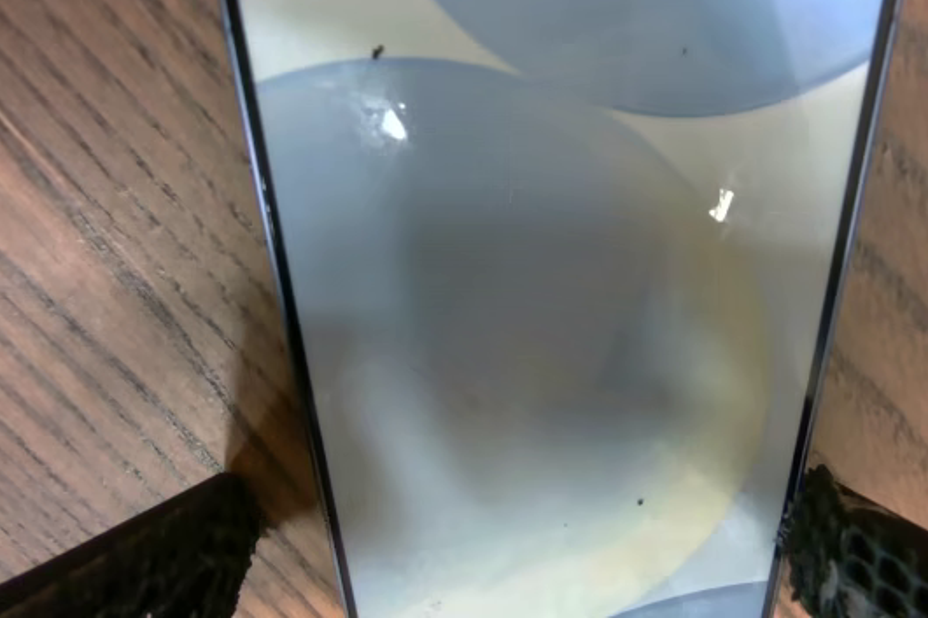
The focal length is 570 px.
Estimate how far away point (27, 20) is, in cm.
6.8
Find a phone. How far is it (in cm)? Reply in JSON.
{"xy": [561, 160], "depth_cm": 7.7}
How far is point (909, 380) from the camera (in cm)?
9.5
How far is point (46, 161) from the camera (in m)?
0.075
